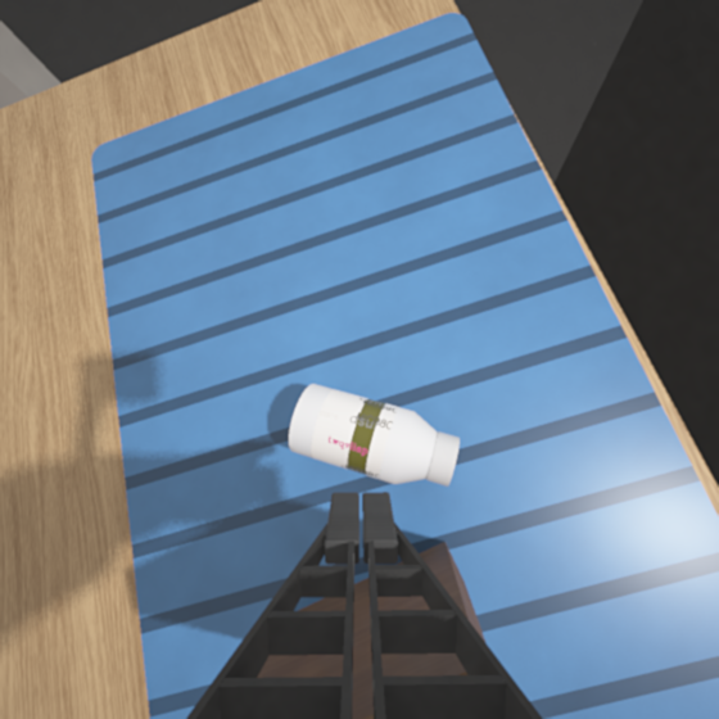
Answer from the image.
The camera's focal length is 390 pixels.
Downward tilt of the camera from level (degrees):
74°
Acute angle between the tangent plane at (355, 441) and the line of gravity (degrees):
77°
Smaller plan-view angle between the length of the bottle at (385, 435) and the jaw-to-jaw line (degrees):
17°
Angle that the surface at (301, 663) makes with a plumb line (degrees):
0°
